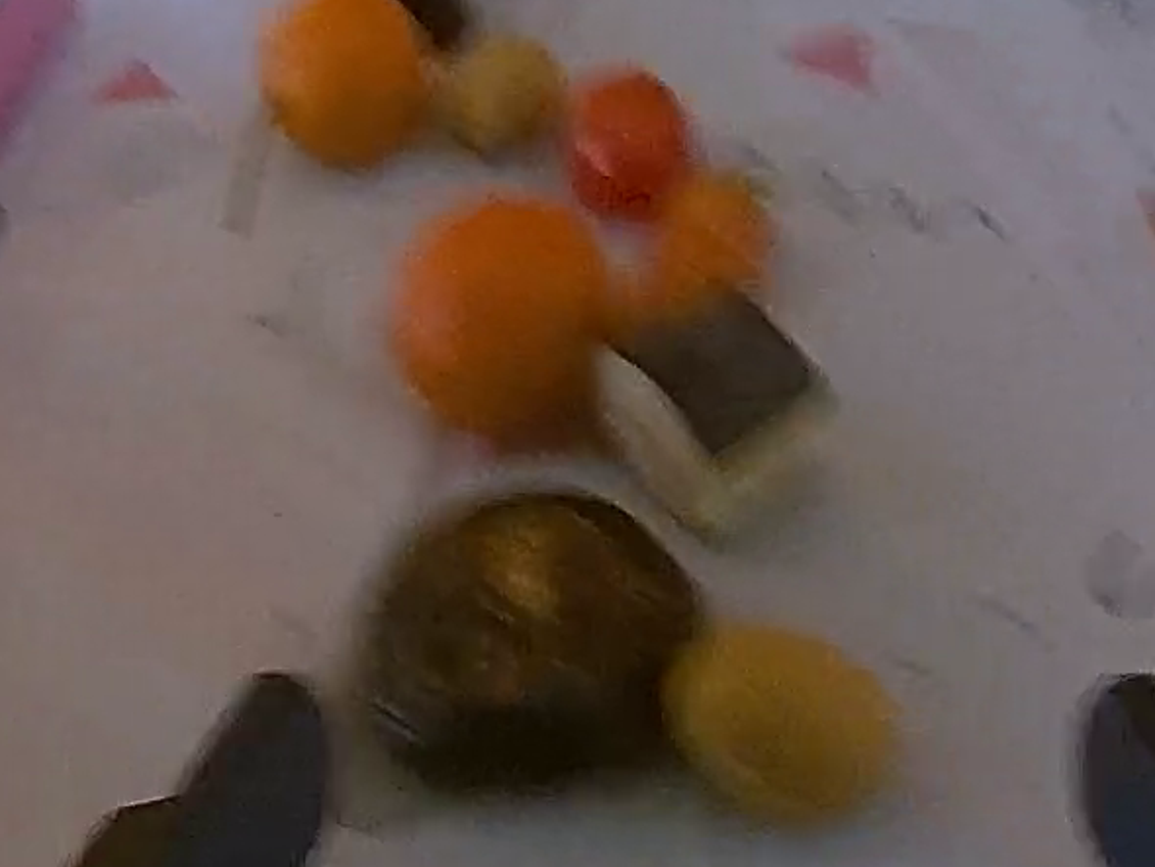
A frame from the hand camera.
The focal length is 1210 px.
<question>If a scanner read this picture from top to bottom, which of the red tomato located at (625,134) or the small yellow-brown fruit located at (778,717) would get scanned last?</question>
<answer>the small yellow-brown fruit</answer>
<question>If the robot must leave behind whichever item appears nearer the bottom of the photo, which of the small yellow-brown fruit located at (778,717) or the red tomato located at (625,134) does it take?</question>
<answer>the red tomato</answer>
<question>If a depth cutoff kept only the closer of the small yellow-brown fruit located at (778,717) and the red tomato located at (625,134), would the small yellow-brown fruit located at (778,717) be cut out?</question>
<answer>no</answer>
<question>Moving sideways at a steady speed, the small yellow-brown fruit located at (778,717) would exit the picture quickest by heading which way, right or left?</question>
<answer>right</answer>
